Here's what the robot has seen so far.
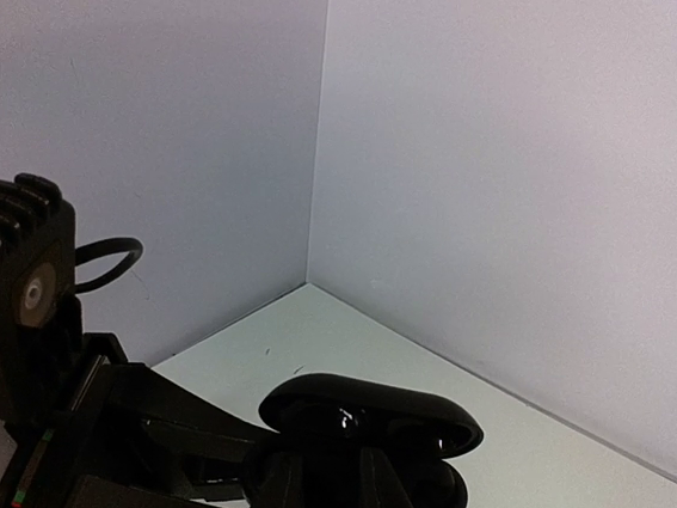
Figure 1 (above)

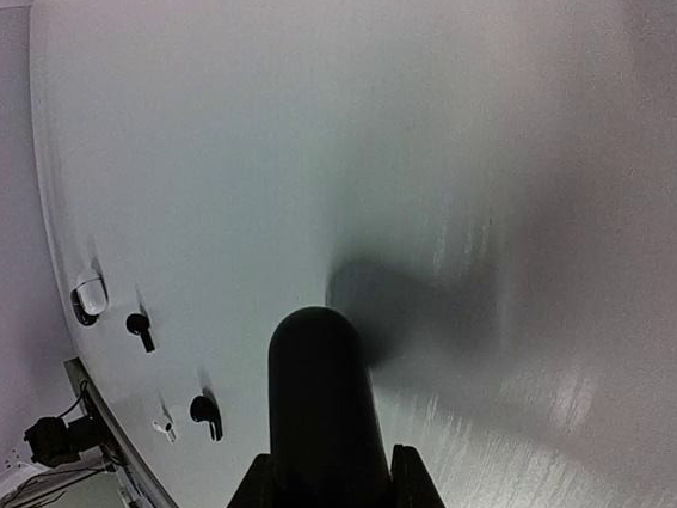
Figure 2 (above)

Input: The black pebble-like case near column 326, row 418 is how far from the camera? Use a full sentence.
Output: The camera sees the black pebble-like case near column 326, row 418 at a depth of 3.1 inches.
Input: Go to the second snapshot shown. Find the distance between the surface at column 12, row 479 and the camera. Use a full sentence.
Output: The distance from the camera to the surface at column 12, row 479 comes out to 19.6 inches.
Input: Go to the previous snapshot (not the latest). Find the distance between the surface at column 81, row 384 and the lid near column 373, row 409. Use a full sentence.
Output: A string stretched from the surface at column 81, row 384 to the lid near column 373, row 409 would measure 4.0 inches.
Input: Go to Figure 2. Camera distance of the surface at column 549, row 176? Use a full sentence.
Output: The camera sees the surface at column 549, row 176 at a depth of 2.8 inches.
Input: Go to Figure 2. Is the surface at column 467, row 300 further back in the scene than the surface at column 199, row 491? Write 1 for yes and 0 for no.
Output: 0
